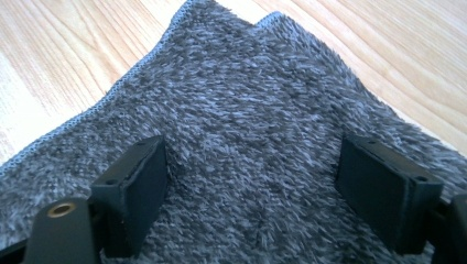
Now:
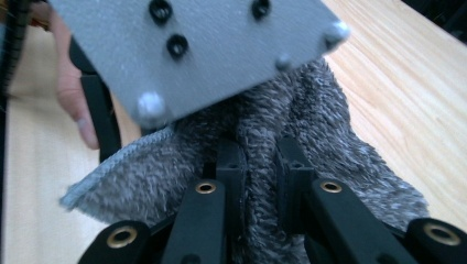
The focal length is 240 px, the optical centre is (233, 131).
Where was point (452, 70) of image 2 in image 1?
out of view
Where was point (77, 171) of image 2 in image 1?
out of view
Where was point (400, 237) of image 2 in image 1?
on the gripper
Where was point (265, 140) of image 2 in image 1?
moved
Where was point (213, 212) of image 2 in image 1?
on the gripper
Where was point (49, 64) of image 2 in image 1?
out of view
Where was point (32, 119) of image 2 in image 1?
out of view
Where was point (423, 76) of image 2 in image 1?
out of view
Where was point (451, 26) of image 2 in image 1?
out of view
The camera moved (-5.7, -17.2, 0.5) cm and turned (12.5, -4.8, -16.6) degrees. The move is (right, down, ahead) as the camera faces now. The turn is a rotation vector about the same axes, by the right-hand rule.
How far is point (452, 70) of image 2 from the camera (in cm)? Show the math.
Same point in image 1: out of view, so can't triangulate
Depth by eye ≈ 33.3 cm
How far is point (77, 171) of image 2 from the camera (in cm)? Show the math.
Same point in image 1: out of view, so can't triangulate
Depth by eye ≈ 19.1 cm
